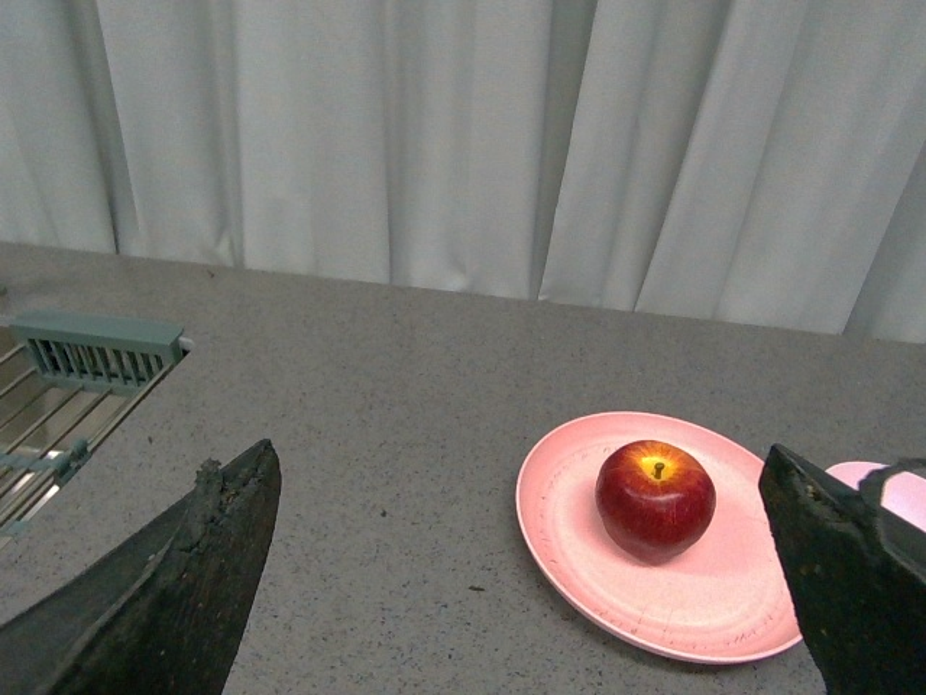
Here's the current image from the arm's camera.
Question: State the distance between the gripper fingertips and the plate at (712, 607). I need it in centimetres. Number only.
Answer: 36.9

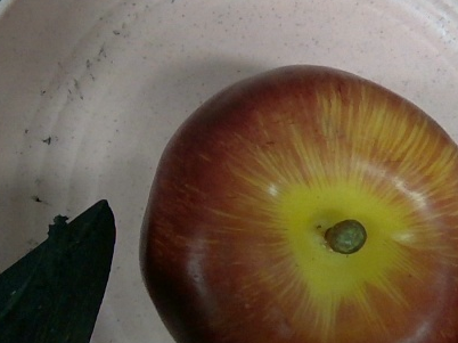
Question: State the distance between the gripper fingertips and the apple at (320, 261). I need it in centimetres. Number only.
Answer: 2.1

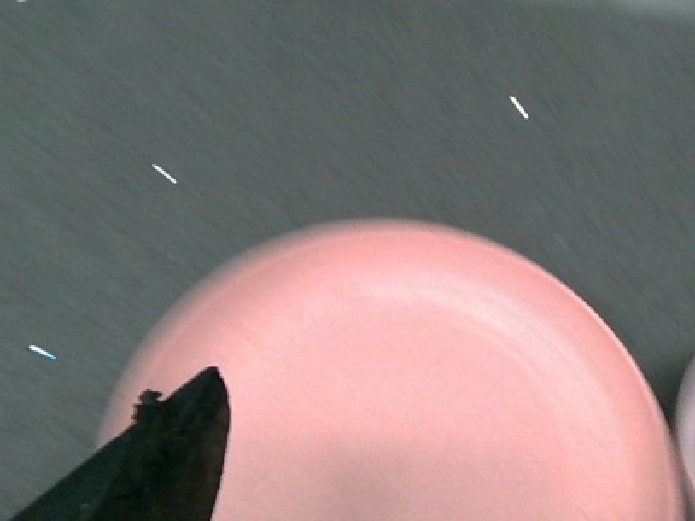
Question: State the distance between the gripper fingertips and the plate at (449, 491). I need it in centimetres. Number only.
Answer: 19.9

